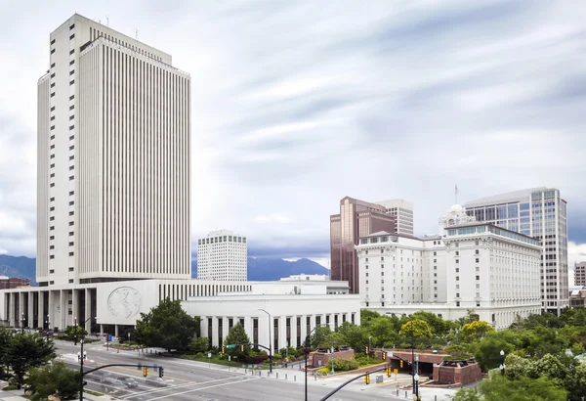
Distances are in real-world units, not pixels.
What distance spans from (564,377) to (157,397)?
146 ft

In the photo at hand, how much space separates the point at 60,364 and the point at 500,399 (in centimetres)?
4815

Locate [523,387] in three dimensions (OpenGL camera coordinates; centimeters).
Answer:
(2086, -1696, -5319)

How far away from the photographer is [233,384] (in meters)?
77.1

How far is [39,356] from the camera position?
256 ft

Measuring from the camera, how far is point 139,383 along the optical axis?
257 feet

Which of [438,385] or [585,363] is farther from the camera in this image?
[438,385]

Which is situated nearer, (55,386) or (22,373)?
(55,386)

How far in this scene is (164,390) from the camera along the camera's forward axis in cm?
7244

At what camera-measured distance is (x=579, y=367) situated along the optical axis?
58.3 m

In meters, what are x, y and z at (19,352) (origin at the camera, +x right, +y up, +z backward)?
(-35.56, -19.72, -76.12)

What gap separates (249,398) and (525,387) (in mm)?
30175

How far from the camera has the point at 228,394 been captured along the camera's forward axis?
6981 cm

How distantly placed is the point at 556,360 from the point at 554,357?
2.52ft

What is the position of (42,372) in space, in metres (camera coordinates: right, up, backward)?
(-28.68, -19.62, -67.12)

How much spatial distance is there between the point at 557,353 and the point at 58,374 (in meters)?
58.6

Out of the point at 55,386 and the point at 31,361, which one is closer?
the point at 55,386

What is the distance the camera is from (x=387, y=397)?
69.3 m

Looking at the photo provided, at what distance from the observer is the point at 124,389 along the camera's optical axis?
2936 inches

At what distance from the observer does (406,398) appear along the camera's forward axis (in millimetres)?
67750

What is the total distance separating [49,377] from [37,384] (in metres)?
1.56
